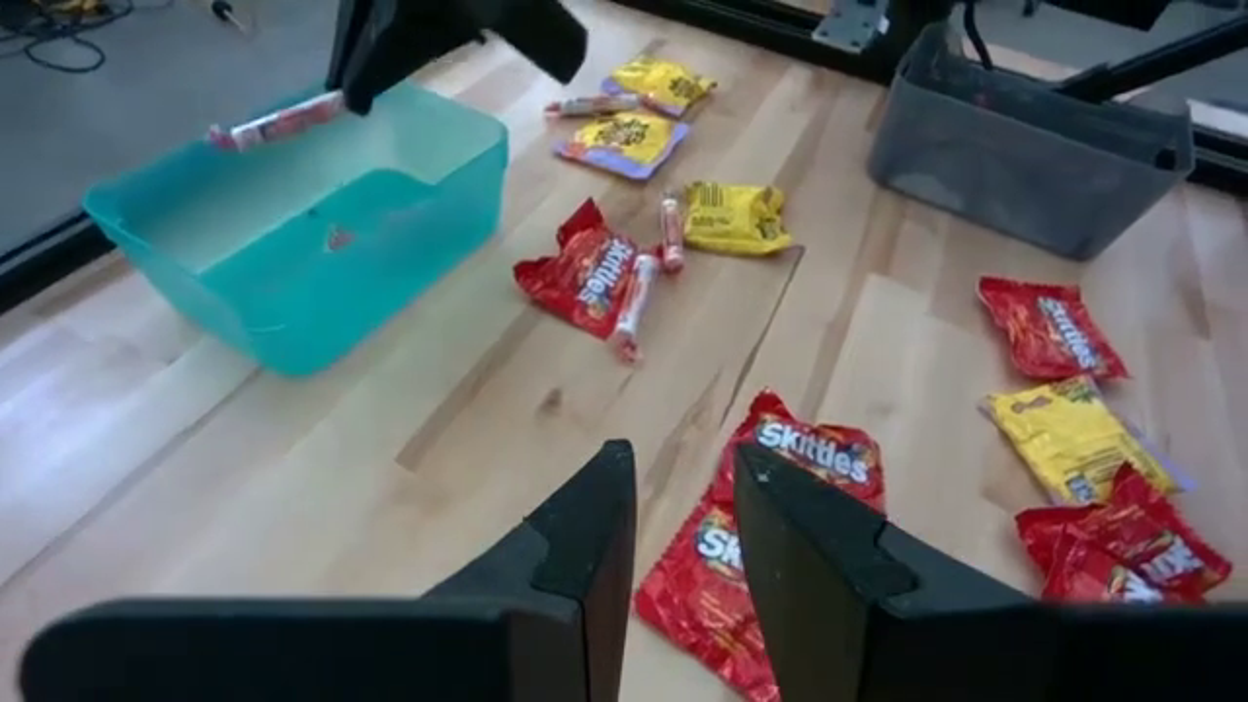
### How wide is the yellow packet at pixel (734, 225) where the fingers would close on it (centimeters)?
6.5 cm.

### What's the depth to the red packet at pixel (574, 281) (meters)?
0.372 m.

